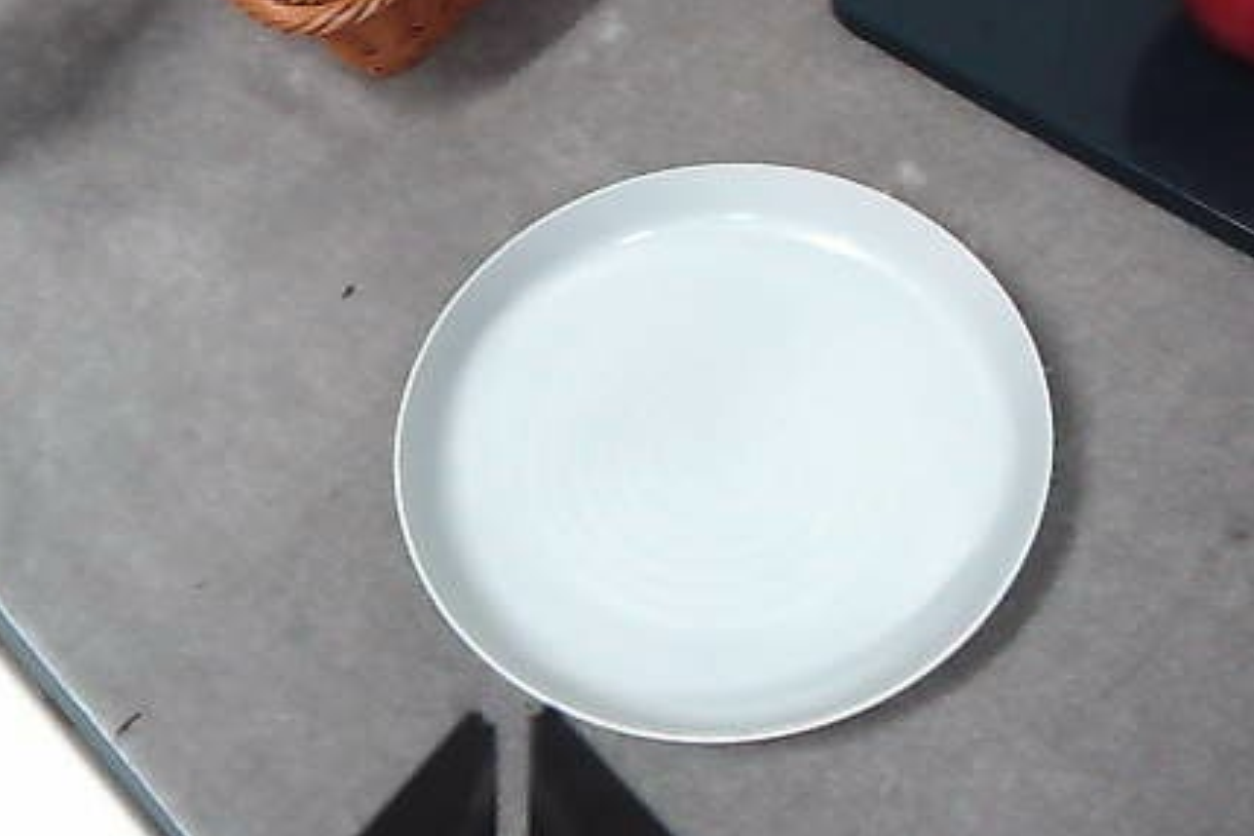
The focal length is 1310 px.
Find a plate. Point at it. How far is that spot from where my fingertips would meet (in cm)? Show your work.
Where the fingertips would meet: pixel (516, 754), depth ≈ 12.3 cm
Plate: pixel (726, 454), depth ≈ 39.0 cm
Forward = object depth - fingertip depth = 39.0 - 12.3 = 26.7 cm
Right of the fingertips ≈ 6.5 cm
Down from the fingertips ≈ -2.5 cm
Straight-line distance = √(forward² + right² + down²) = √(26.7² + 6.5² + (-2.5)²) = 27.6 cm
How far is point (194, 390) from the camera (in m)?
0.45
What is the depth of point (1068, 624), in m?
0.35
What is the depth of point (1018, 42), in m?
0.43
